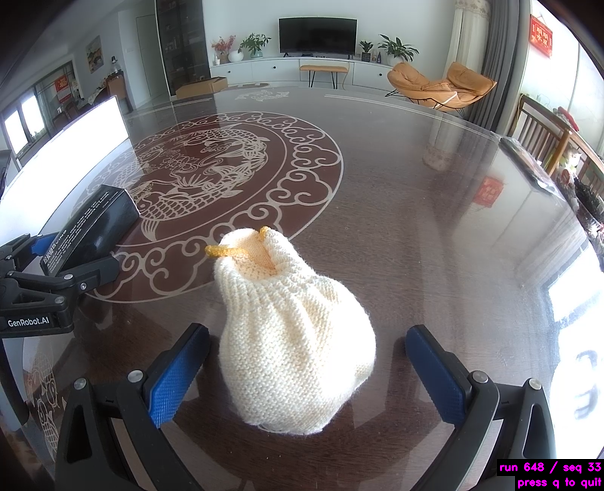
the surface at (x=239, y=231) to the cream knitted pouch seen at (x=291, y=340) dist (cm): 7.4
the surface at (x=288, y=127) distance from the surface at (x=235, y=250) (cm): 22.6
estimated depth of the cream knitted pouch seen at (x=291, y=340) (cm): 7.6
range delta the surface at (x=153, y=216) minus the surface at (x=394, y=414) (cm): 8.1
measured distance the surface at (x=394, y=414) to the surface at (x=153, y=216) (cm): 22.6
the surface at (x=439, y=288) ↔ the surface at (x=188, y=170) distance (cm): 24.8
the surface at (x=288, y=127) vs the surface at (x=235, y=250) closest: surface at (x=235, y=250)
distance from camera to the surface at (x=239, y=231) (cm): 12.6
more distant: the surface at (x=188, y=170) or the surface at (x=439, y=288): surface at (x=188, y=170)
